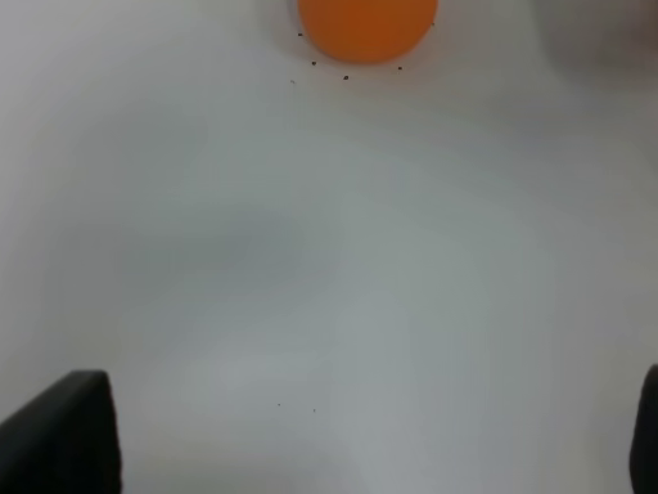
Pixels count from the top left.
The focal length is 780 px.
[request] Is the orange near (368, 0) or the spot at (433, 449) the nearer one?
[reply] The spot at (433, 449) is closer.
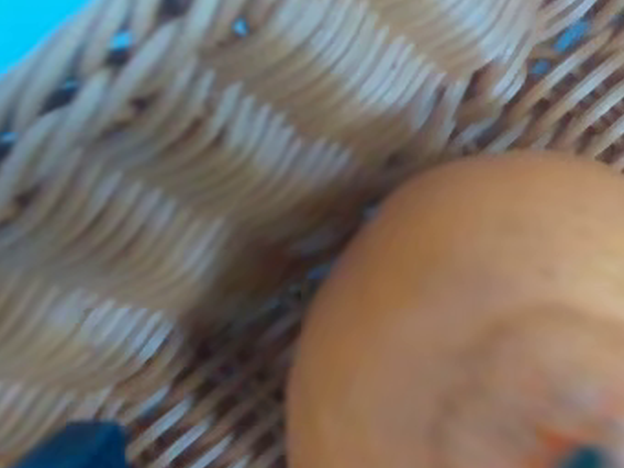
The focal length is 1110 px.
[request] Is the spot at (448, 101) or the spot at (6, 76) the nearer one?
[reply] The spot at (6, 76) is closer.
